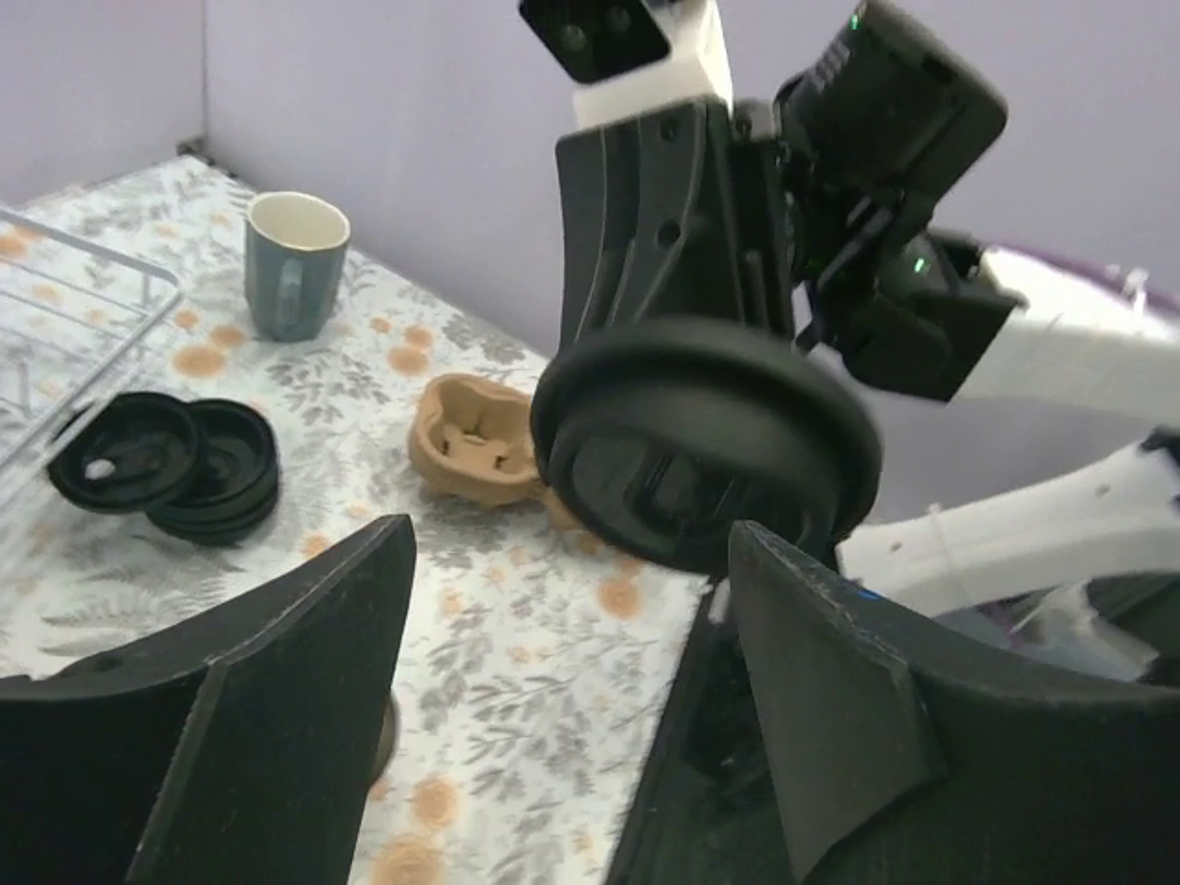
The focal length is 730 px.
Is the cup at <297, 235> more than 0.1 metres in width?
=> no
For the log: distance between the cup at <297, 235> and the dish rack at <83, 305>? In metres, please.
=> About 0.187 metres, straight-line.
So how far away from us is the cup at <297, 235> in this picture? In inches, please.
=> Depth: 24.4 inches.
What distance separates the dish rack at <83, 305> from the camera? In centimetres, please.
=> I'd say 60.3 centimetres.
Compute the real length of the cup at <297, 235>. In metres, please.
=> 0.127 metres end to end.
